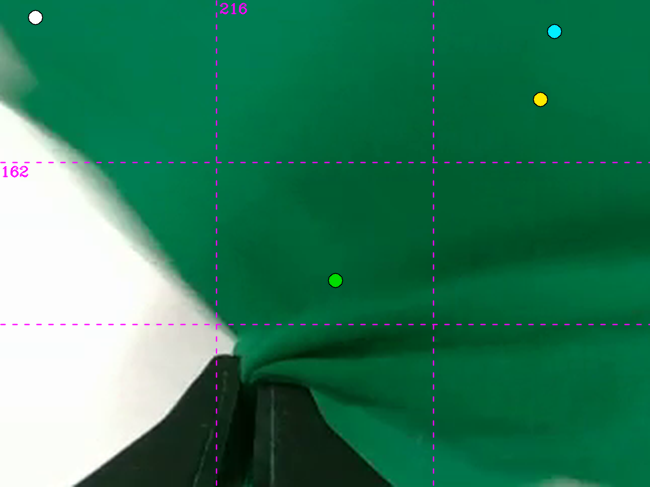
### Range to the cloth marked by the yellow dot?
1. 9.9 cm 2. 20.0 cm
2

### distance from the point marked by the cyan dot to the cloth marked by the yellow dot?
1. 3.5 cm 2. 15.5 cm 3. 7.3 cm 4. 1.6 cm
4

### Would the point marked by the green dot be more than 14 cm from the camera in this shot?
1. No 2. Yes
2

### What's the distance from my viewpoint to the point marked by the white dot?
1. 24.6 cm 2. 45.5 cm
1

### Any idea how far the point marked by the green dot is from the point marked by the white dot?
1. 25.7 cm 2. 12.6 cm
2

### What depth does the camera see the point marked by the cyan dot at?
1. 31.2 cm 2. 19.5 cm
2

